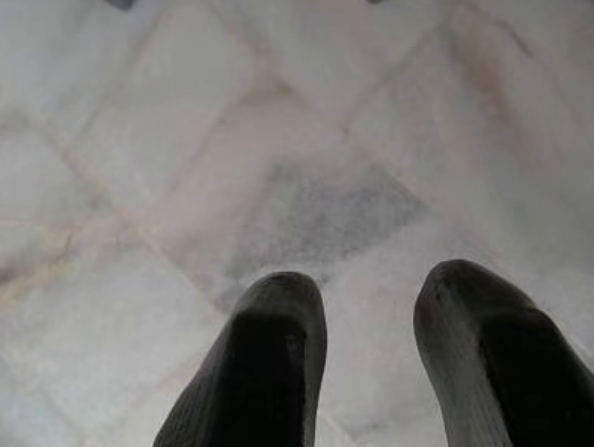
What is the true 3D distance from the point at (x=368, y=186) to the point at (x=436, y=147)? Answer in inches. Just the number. 3.5
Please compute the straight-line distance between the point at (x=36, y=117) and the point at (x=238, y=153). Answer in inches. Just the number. 11.8
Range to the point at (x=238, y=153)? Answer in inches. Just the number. 29.8
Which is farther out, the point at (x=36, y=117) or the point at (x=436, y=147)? point at (x=36, y=117)
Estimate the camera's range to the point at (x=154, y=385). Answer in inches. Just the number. 29.3
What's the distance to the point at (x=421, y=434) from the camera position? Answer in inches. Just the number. 25.7
